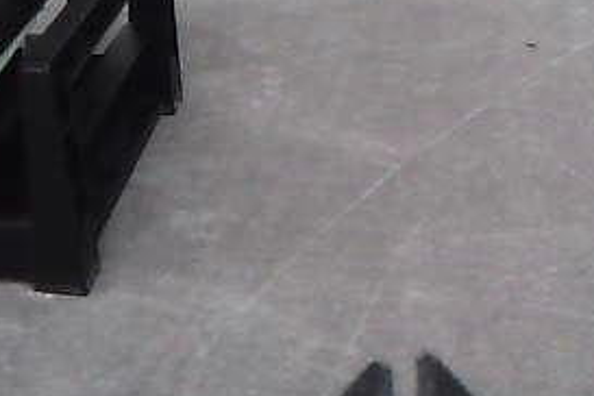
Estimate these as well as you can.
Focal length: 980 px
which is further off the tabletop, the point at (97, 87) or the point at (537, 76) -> The one that's higher is the point at (97, 87).
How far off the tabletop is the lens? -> The lens's height over the tabletop is 20.6 cm.
